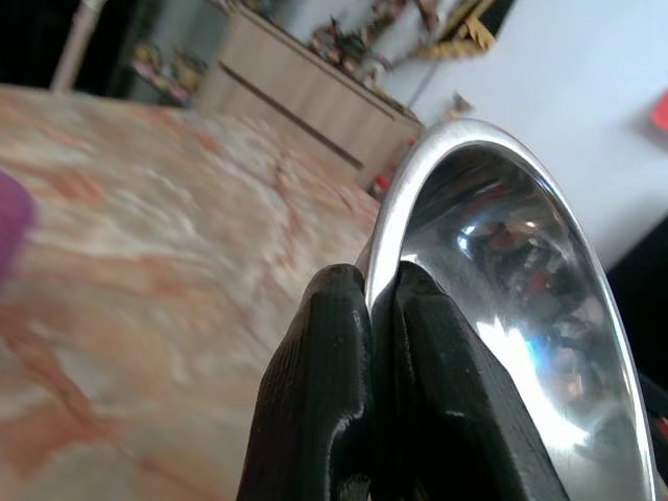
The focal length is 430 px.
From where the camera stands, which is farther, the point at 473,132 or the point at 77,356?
the point at 77,356

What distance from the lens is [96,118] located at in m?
0.463

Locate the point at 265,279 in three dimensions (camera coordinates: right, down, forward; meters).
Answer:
(-0.068, 0.027, 0.399)

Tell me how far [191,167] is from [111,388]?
336 mm

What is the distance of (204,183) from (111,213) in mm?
156

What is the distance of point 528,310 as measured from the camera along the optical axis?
0.190 meters

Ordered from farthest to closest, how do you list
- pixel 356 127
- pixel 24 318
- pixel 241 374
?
pixel 356 127 > pixel 241 374 > pixel 24 318

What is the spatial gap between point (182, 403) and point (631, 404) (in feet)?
0.729

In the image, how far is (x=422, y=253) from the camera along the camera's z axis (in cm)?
16.0

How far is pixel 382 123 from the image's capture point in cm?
117.3

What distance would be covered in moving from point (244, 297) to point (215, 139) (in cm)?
36.5

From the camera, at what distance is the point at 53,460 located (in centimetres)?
18.1

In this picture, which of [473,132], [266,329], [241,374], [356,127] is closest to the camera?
[473,132]

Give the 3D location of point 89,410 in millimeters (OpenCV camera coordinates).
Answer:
(-122, 78, 206)

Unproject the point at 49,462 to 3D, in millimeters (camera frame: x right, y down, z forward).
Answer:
(-123, 90, 179)

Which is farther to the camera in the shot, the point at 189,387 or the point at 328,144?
the point at 328,144

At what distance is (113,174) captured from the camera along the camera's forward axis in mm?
391

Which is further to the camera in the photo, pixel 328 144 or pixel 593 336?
pixel 328 144

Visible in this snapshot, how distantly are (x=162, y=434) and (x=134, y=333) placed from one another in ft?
0.231

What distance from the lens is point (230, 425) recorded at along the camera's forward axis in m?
0.245

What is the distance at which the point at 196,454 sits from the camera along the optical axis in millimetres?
217

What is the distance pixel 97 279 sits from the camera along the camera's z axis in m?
0.278
